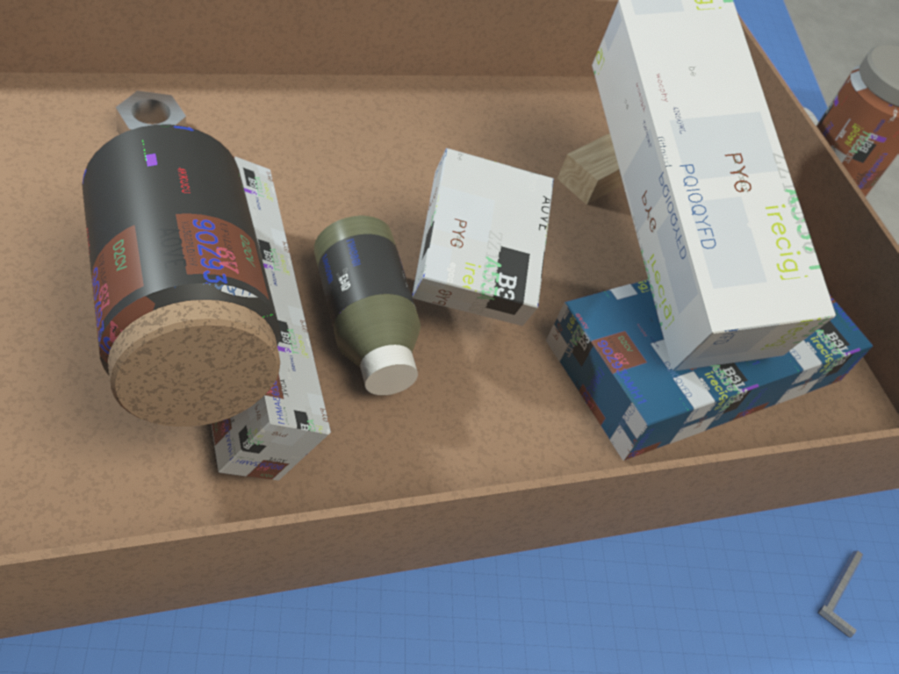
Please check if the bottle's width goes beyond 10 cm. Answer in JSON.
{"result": false}
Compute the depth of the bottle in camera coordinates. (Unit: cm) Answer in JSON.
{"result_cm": 54.8}
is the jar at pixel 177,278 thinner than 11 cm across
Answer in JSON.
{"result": true}
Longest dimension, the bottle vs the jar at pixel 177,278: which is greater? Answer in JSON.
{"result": "jar"}
